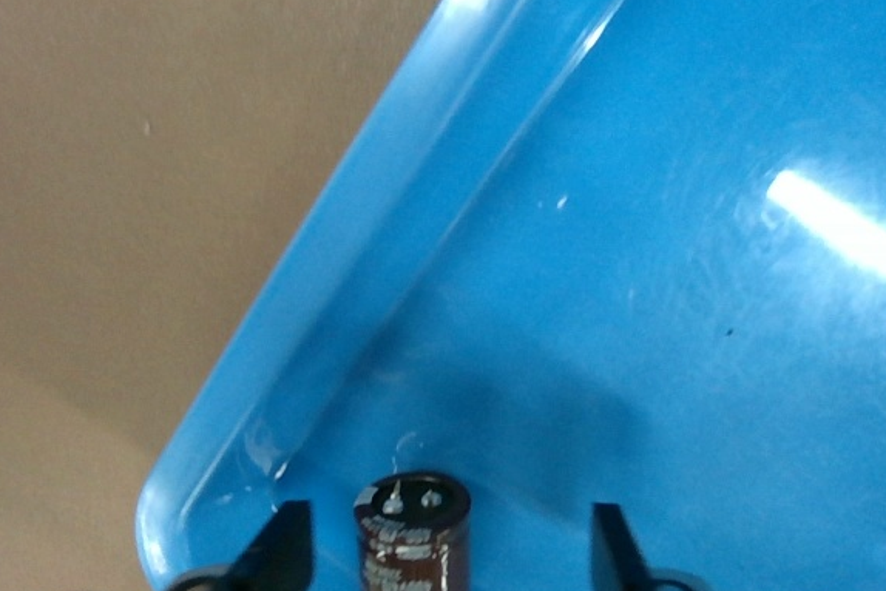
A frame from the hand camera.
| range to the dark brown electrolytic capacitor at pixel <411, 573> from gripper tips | 3 centimetres |
